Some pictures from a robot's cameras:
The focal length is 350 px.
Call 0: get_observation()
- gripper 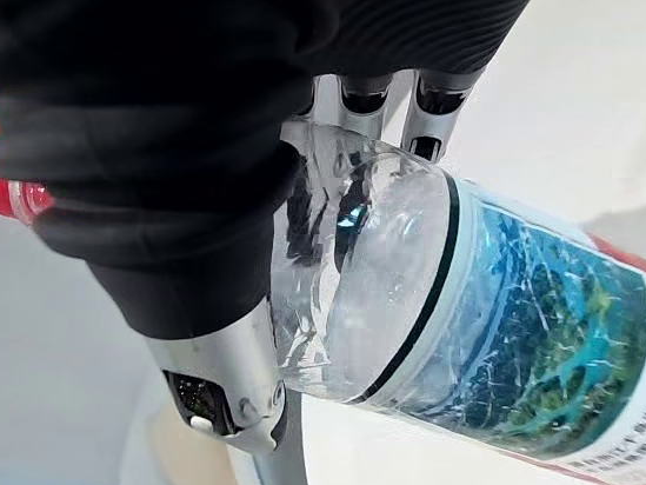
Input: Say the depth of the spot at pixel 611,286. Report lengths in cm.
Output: 8.3
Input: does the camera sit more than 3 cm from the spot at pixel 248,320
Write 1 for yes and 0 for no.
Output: 1
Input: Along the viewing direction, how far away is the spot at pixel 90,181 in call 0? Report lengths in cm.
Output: 4.4
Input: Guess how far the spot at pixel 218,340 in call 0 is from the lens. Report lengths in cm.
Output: 5.8
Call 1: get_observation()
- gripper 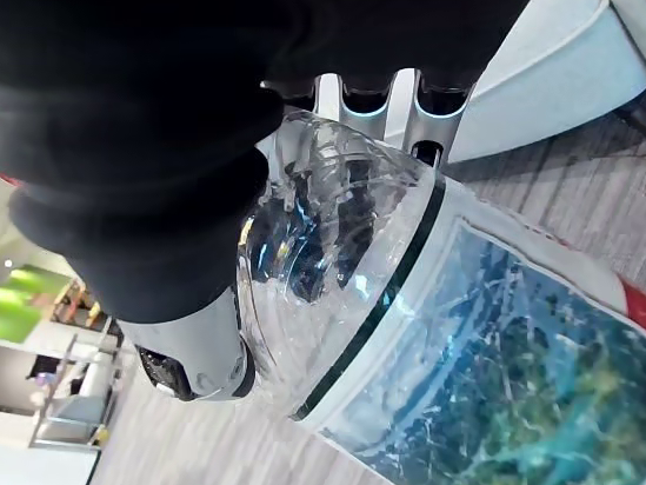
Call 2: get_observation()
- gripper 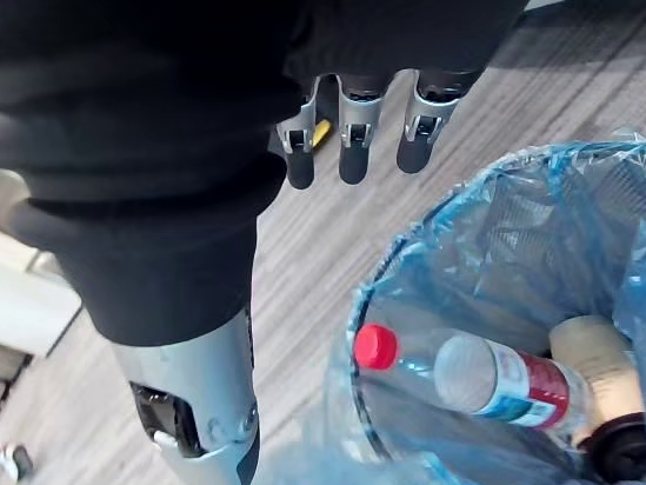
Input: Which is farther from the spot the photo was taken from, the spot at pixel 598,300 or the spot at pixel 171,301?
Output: spot at pixel 598,300
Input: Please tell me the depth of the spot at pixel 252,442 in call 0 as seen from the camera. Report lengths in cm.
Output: 7.2
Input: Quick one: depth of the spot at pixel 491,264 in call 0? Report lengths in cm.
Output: 8.1
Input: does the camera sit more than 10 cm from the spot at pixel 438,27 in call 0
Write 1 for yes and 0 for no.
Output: 0
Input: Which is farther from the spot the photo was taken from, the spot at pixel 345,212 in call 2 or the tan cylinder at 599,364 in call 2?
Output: spot at pixel 345,212 in call 2
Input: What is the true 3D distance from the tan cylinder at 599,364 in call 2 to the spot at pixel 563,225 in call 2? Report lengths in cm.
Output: 15.1
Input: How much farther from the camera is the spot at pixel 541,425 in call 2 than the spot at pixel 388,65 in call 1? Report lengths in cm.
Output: 21.4
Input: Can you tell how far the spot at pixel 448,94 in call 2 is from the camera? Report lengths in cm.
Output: 11.8
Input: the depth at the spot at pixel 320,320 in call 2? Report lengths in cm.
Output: 70.1
